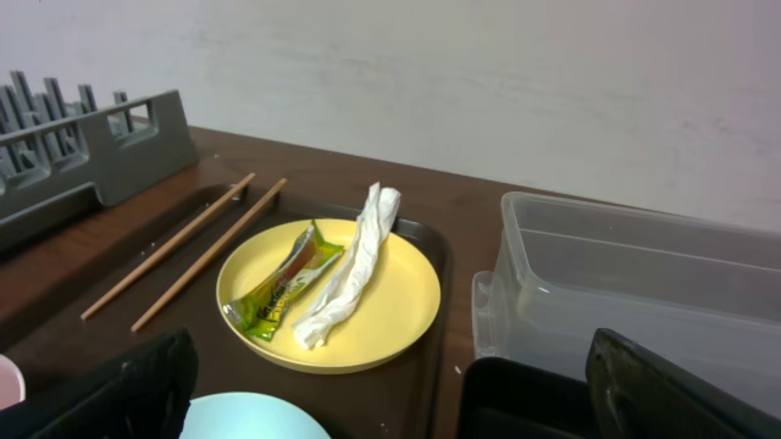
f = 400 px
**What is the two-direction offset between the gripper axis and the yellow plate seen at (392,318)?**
You'd move 3 millimeters right and 140 millimeters down.

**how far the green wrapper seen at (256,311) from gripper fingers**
The gap is 231 millimeters.

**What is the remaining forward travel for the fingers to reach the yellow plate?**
Approx. 190 millimeters.

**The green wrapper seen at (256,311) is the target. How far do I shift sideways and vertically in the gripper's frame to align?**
Shift 100 millimeters left and 119 millimeters down.

